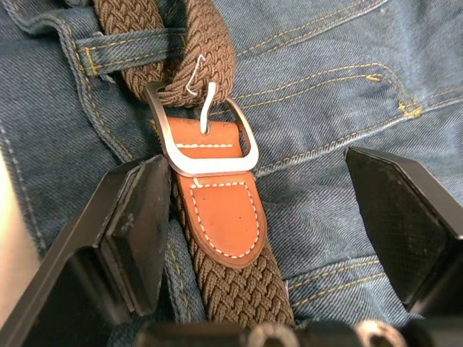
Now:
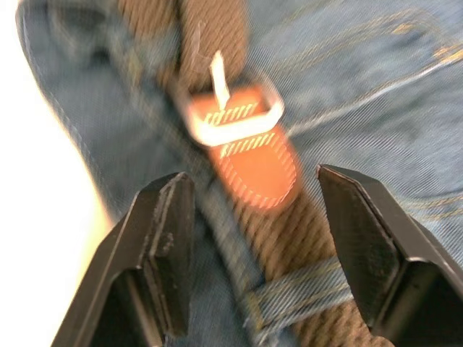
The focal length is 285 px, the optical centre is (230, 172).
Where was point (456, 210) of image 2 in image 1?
hidden
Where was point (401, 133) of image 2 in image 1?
hidden
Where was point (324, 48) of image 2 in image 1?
[301, 83]
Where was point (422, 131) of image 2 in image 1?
hidden
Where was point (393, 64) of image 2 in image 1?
[364, 112]
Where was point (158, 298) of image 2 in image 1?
on the gripper
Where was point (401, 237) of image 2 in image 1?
on the gripper
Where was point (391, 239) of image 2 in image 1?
on the gripper
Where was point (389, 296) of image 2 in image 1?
on the gripper
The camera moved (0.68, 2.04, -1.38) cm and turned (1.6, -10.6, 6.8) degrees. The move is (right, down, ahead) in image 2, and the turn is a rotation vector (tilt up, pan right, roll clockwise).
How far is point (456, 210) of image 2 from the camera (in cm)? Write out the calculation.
In image 1: hidden, so can't triangulate
Estimated depth ≈ 12.6 cm
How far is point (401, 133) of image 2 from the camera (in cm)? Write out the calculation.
In image 1: hidden, so can't triangulate
Estimated depth ≈ 13.9 cm
